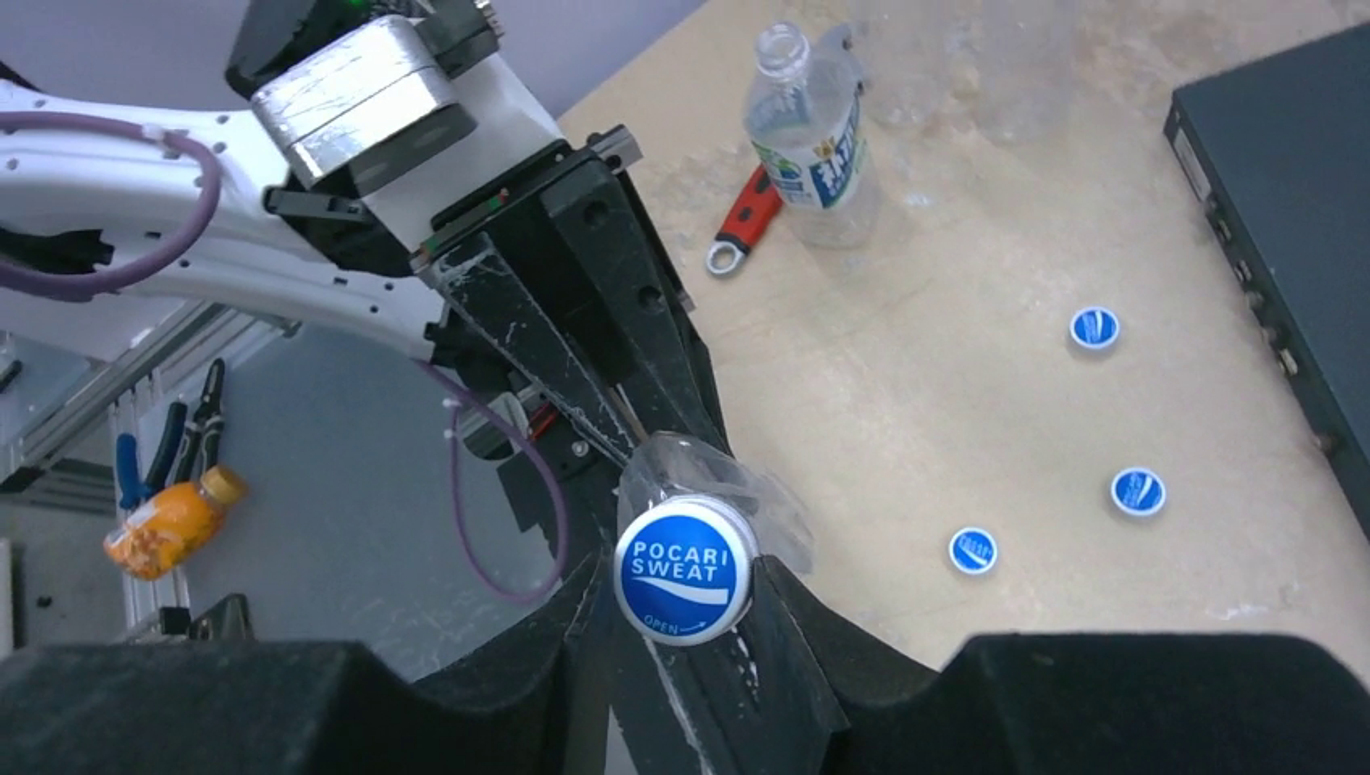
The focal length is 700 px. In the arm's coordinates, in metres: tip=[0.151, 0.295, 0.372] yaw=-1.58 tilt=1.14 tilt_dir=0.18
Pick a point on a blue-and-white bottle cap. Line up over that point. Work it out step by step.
Blue-and-white bottle cap: at (687, 549)
Where the gripper would land: (686, 568)
Gap right in the picture ~ 0.002 m
Gap up in the picture ~ 0.003 m
Picture right, in the arm's axes = (cos(yaw), sin(yaw)) = (cos(-1.58), sin(-1.58)) = (-0.009, -1.000)
Picture up, in the arm's axes = (-sin(yaw), cos(yaw)) = (1.000, -0.009)
Move = gap right * picture right + gap up * picture up = 0.002 * (-0.009, -1.000) + 0.003 * (1.000, -0.009) = (0.003, -0.002) m
New position = tip + move = (0.151, 0.295) + (0.003, -0.002) = (0.154, 0.293) m
Length of the move = sqrt(0.003**2 + (-0.002)**2) = 0.004 m
Lined up before moving (within 0.02 m)? 0.004 < 0.02, so yes
